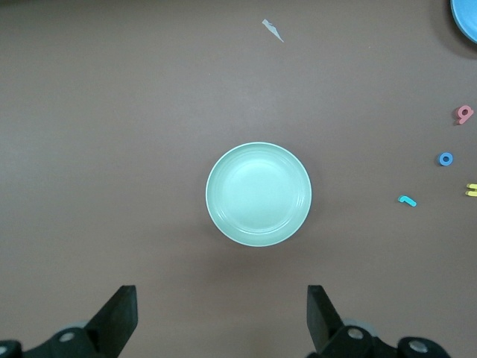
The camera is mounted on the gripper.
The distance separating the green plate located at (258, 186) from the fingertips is 0.40 m.
